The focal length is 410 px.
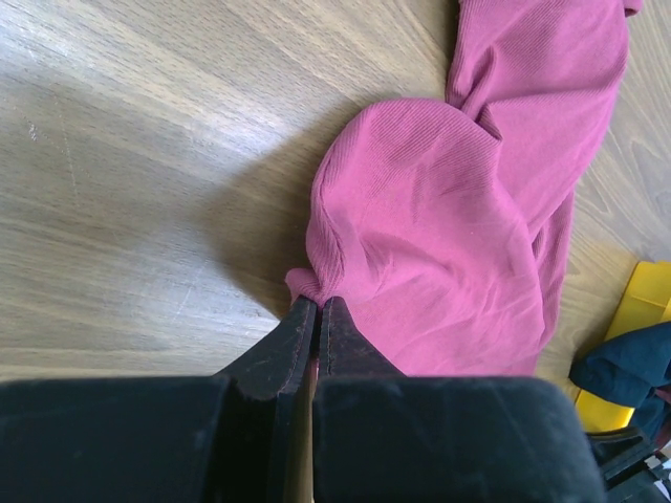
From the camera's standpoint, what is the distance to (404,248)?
25.2cm

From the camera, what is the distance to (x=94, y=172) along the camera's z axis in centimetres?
15.8

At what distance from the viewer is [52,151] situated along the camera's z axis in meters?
0.148

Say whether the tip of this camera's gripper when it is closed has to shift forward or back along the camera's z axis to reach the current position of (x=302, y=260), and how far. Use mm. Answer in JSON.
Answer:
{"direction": "forward", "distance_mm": 77}

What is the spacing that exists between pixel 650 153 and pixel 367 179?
1.389ft

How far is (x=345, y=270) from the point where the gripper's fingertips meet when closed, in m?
0.020

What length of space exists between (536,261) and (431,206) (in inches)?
5.80

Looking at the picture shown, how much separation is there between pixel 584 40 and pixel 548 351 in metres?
0.321

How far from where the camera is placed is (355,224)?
0.721 ft

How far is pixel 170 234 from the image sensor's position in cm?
18.1

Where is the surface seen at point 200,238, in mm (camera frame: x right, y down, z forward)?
(-64, -9, 190)

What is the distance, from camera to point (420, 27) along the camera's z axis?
0.227 m

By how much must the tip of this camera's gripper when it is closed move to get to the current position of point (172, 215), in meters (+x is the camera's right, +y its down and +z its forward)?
(-0.067, -0.035, 0.030)

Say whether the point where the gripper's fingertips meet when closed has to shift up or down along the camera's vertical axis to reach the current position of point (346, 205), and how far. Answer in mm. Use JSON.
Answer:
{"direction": "up", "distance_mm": 42}

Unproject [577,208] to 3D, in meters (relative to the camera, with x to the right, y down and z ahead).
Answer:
(0.232, -0.048, 0.396)

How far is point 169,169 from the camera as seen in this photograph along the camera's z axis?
17.3cm

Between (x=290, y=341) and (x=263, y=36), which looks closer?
(x=290, y=341)

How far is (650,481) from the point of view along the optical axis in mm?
324

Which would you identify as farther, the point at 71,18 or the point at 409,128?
the point at 409,128

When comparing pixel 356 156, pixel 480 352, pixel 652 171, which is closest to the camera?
pixel 356 156

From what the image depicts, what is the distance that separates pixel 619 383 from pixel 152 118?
552 millimetres

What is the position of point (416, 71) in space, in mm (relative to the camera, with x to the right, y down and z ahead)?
(45, -107, 234)

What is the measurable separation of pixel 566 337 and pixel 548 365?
1.55 inches

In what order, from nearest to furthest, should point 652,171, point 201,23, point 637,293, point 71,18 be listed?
1. point 71,18
2. point 201,23
3. point 652,171
4. point 637,293

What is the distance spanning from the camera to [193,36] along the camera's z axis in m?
0.163

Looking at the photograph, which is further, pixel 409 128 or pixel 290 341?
pixel 409 128

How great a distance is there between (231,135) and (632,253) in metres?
0.541
